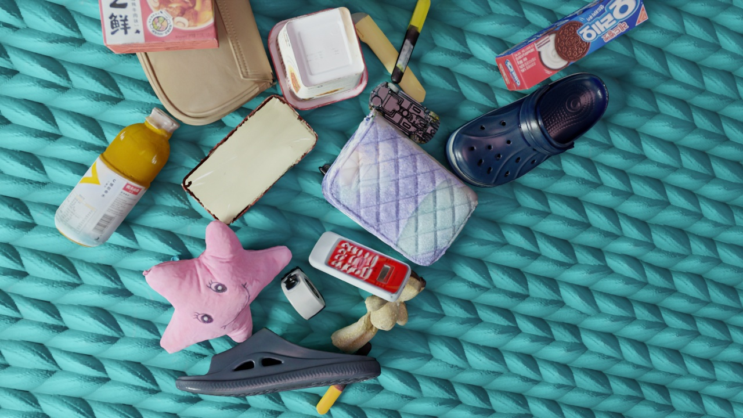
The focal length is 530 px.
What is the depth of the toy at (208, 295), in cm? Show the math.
Edge pixels: (143, 271), (280, 271)
True span across the view ≈ 17.5 cm
Span in pixels = 280 - 143 = 137 px
Distance from the camera = focal length · true span / span in pixels = 530 · 17.5 / 137 = 67.7 cm
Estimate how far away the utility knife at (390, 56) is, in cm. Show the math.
Edge pixels: (354, 13), (422, 102)
True span across the view ≈ 15.3 cm
Span in pixels = √((422 - 354)² + (102 - 13)²) = 112 px
Distance from the camera = focal length · true span / span in pixels = 530 · 15.3 / 112 = 72.4 cm
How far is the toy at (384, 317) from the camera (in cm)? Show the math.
Edge pixels: (331, 339), (425, 286)
True span across the view ≈ 15.2 cm
Span in pixels = √((425 - 331)² + (339 - 286)²) = 108 px
Distance from the camera = focal length · true span / span in pixels = 530 · 15.2 / 108 = 74.6 cm
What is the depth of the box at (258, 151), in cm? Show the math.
Edge pixels: (201, 206), (299, 115)
True span across the view ≈ 17.1 cm
Span in pixels = √((299 - 201)² + (206 - 115)²) = 134 px
Distance from the camera = focal length · true span / span in pixels = 530 · 17.1 / 134 = 67.6 cm
